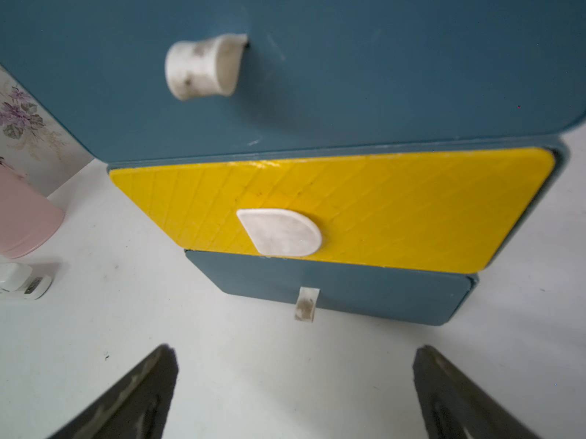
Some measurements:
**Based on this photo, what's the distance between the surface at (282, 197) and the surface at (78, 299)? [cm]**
About 30.8 centimeters

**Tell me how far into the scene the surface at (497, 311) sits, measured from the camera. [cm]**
About 17.7 centimeters

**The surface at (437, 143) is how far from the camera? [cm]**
About 8.0 centimeters

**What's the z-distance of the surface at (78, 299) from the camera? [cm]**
About 27.7 centimeters

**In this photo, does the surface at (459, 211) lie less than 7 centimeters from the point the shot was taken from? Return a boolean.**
False

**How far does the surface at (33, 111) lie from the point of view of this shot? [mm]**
About 447 millimeters

